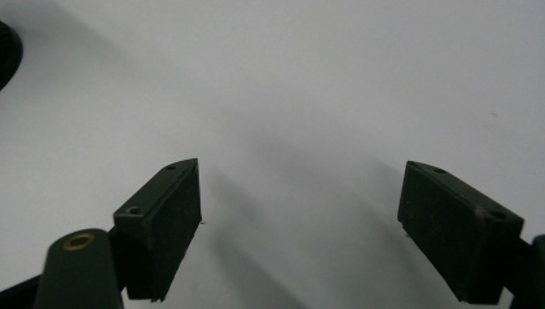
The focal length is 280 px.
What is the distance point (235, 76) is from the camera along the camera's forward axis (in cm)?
14.9

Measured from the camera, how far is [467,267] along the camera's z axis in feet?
0.217

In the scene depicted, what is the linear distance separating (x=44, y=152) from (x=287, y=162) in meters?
0.117

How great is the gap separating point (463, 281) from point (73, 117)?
17.3cm

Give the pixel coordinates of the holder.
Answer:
(7, 53)

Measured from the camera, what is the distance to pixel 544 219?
10.9 centimetres

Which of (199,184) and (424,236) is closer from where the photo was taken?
(424,236)

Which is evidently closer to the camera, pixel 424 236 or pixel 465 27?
pixel 424 236

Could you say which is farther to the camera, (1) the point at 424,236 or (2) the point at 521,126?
(2) the point at 521,126

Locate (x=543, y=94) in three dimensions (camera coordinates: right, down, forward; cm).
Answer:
(13.1, -2.9, 13.5)

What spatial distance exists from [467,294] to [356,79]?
4.18 inches

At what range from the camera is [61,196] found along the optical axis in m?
0.123

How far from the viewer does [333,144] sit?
0.128 m

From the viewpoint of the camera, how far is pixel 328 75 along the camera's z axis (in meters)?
0.146

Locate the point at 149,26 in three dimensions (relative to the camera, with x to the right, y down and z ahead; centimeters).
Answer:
(-7.5, -7.8, 17.0)

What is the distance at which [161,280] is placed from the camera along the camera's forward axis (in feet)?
0.227

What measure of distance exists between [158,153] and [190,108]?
0.091 feet

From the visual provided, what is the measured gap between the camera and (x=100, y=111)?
5.63 inches
